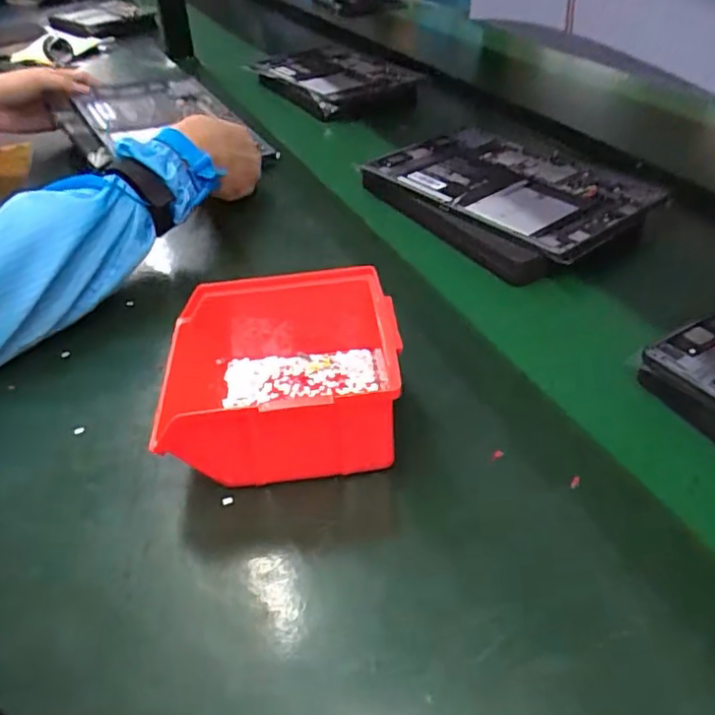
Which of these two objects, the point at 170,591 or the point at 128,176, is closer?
the point at 170,591

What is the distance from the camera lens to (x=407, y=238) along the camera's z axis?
588mm

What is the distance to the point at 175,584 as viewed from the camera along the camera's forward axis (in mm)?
302

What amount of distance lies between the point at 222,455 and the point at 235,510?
0.036m

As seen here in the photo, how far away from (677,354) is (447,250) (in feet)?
0.726

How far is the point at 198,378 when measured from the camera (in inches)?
16.04

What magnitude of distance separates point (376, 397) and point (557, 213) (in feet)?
1.091

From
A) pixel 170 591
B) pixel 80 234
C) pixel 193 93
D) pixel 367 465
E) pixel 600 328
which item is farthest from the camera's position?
pixel 193 93

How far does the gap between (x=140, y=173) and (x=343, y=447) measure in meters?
0.300

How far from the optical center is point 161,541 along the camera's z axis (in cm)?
31.9

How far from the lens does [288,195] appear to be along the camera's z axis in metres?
0.655

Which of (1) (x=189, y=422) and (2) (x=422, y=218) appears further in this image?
(2) (x=422, y=218)

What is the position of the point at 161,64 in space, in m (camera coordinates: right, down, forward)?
(-0.346, -0.516, 1.070)

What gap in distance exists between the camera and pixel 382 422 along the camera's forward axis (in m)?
0.315

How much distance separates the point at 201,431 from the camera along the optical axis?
1.007 feet

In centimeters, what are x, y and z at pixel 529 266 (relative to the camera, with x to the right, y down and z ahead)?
(14.1, -7.4, 49.7)

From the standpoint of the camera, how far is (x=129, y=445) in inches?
14.63

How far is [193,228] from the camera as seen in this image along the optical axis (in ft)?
1.928

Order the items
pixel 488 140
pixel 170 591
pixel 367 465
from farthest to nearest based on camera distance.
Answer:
pixel 488 140
pixel 367 465
pixel 170 591

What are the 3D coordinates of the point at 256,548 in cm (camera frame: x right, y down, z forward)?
(-5.3, 10.0, 31.7)

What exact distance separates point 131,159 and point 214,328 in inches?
6.91
